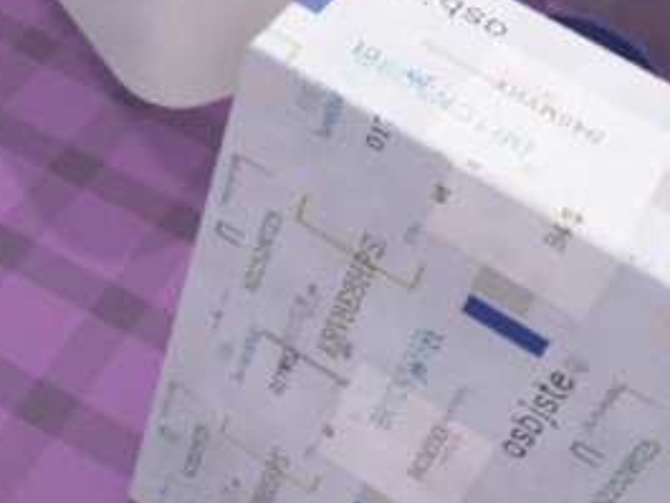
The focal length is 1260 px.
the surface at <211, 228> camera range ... 312 mm
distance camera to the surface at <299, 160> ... 281 mm
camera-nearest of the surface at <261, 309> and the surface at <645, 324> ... the surface at <645, 324>
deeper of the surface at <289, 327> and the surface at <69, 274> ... the surface at <69, 274>
